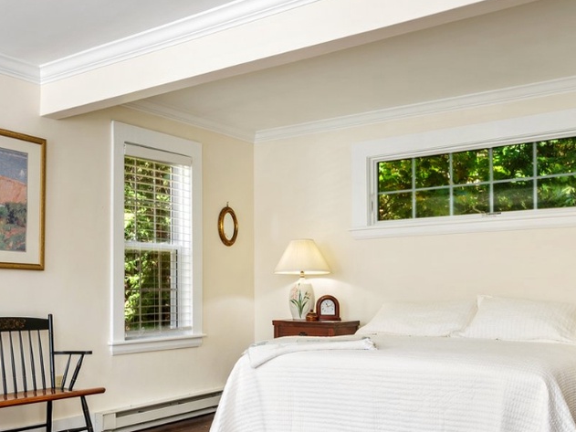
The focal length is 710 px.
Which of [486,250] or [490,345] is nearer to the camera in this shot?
[490,345]

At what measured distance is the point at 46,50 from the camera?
4.21 meters

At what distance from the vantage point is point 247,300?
642cm

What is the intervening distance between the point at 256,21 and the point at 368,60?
115 cm

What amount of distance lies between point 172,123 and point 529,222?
270cm

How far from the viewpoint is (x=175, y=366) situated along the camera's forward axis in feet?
17.9

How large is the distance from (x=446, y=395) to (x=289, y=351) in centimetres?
87

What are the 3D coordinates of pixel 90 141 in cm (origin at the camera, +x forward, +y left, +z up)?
(488, 138, 52)

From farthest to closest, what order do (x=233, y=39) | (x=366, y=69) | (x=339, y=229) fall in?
(x=339, y=229) → (x=366, y=69) → (x=233, y=39)

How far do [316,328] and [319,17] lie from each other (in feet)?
9.14

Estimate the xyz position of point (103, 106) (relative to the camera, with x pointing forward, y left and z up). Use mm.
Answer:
(4418, 1159, 679)

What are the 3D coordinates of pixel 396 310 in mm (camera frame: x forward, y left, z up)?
(5325, -752, -696)

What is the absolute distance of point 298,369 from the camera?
12.3 feet

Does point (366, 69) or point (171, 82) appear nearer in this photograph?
point (171, 82)

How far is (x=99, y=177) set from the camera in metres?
4.91

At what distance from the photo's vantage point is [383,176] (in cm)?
609

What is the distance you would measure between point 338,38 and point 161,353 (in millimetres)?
2837

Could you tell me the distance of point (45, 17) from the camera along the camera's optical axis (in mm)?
3749

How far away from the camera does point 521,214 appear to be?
548cm

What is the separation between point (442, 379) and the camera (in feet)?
11.2

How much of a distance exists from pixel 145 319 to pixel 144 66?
211 cm

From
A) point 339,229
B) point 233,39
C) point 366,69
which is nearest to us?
point 233,39

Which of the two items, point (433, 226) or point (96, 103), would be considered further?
point (433, 226)
